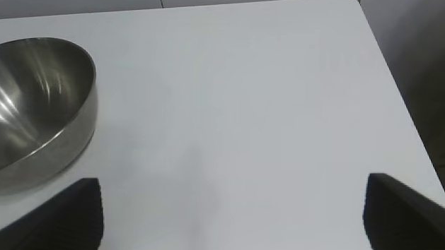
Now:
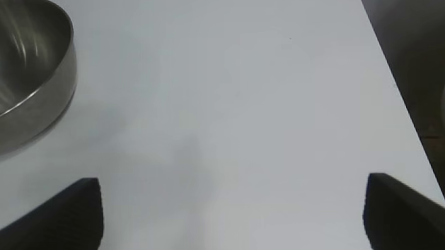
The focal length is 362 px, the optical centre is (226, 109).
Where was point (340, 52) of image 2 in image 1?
[353, 88]
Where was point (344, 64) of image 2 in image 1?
[358, 100]
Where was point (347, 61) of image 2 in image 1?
[361, 97]
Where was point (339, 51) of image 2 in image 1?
[353, 87]
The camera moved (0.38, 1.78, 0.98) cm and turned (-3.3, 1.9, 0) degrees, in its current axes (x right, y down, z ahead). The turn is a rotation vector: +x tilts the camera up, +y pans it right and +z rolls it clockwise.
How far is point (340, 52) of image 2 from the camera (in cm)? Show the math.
In image 1: (353, 88)
Lens distortion: small
Without the rotation = (353, 88) rotated by (3.3, -1.9, 0) degrees = (340, 67)
Shift in y = 67 - 52 = 15 px
Pixels from centre = 67 - 109 = -42 px
Depth = (focal length * move down - pixels from centre * move ahead) / shift = (362 * 1.78 - (-42) * 0.98) / 15 = (644.36 - (-41.16)) / 15 = 685.52 / 15 = 45.7 cm
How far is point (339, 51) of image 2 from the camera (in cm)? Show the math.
In image 1: (353, 87)
Lens distortion: small
Without the rotation = (353, 87) rotated by (3.3, -1.9, 0) degrees = (340, 66)
Shift in y = 66 - 51 = 15 px
Pixels from centre = 66 - 109 = -43 px
Depth = (focal length * move down - pixels from centre * move ahead) / shift = (362 * 1.78 - (-43) * 0.98) / 15 = (644.36 - (-42.14)) / 15 = 686.5 / 15 = 45.8 cm
